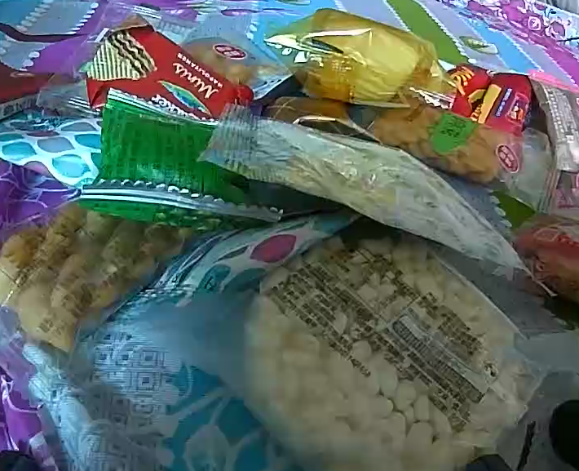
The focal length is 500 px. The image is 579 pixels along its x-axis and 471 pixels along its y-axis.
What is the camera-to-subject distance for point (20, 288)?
11.1 cm

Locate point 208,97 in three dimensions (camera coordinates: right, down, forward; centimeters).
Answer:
(-3.0, -5.3, 18.4)

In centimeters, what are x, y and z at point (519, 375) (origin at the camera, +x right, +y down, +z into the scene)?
(6.4, 3.6, 12.5)

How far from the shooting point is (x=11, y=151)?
0.466ft

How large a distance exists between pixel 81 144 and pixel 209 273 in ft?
0.21

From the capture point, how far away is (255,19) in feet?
1.08

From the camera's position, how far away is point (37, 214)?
13.4cm

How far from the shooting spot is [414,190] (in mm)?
149

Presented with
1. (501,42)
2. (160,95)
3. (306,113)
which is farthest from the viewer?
(501,42)

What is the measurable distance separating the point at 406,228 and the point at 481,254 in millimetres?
27

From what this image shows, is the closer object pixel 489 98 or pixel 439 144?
pixel 439 144

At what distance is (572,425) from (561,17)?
28.61 inches

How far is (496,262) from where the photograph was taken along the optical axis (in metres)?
0.15

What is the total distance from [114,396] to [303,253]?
0.204 ft

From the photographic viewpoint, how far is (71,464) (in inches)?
3.60

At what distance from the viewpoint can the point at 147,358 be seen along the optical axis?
0.12 meters

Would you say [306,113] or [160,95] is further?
[306,113]

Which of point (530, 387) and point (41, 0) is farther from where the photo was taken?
point (41, 0)

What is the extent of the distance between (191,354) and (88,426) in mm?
32

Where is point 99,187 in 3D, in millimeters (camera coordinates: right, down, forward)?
(-47, -13, 120)

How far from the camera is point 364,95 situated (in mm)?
195

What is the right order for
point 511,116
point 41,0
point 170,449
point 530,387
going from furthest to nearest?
point 41,0, point 511,116, point 530,387, point 170,449

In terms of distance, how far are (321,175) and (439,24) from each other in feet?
1.30
